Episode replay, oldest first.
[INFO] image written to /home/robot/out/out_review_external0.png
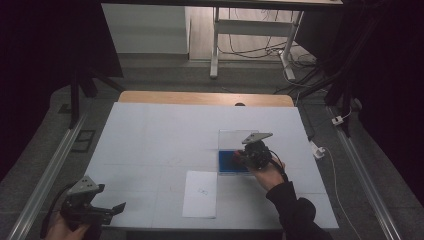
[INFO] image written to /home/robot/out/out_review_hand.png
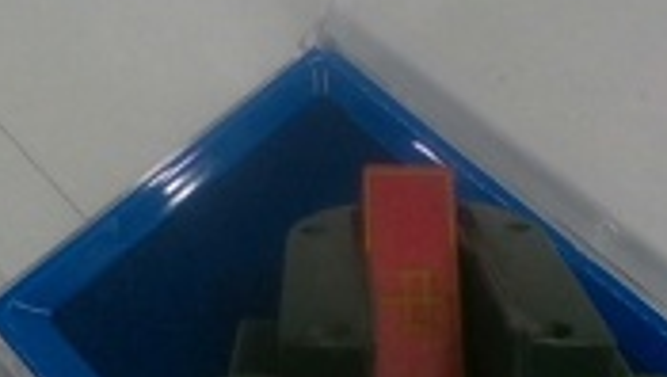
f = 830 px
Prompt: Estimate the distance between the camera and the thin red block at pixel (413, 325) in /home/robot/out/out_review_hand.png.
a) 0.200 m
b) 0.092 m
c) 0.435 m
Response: b) 0.092 m

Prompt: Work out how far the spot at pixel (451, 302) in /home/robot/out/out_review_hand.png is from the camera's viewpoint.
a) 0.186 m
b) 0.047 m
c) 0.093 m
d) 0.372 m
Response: c) 0.093 m

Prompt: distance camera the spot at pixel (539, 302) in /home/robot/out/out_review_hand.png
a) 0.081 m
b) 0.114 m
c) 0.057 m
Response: a) 0.081 m

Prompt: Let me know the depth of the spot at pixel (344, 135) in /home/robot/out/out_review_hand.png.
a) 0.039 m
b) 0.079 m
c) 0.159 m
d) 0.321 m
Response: c) 0.159 m

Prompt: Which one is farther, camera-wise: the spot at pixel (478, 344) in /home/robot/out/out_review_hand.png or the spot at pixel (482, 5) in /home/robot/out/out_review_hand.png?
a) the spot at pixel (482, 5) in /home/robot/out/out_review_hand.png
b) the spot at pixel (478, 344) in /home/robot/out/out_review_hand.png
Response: a) the spot at pixel (482, 5) in /home/robot/out/out_review_hand.png

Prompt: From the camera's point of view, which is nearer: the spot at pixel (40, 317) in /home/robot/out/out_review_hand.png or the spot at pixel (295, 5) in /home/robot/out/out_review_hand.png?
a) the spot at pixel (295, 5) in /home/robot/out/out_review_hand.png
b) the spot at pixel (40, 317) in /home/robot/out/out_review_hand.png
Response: b) the spot at pixel (40, 317) in /home/robot/out/out_review_hand.png

